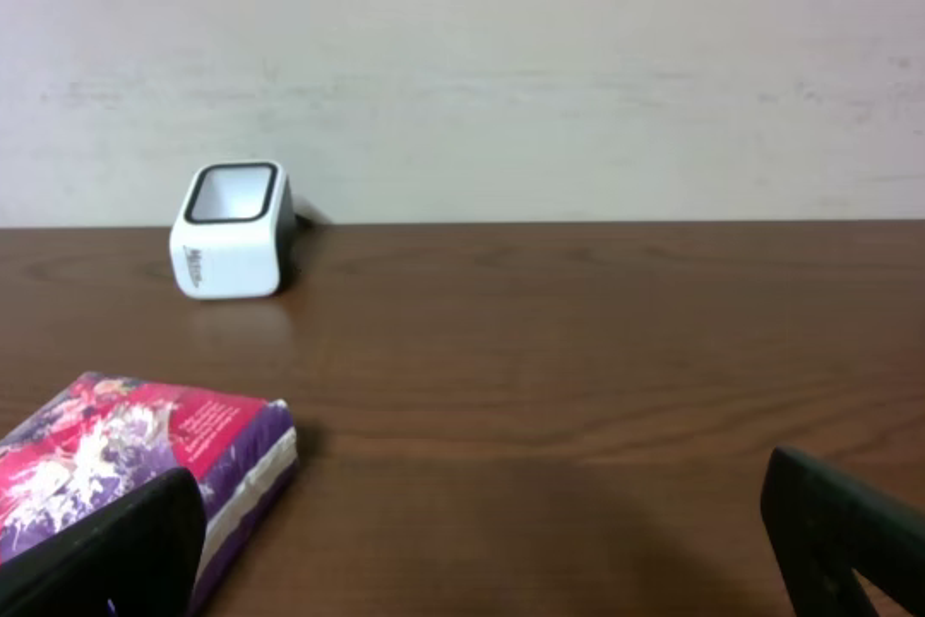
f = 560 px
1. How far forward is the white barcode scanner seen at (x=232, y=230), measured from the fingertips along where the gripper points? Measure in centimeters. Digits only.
36.8
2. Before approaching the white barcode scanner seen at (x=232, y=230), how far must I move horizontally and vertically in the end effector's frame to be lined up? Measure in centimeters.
left 19.8 / down 6.2
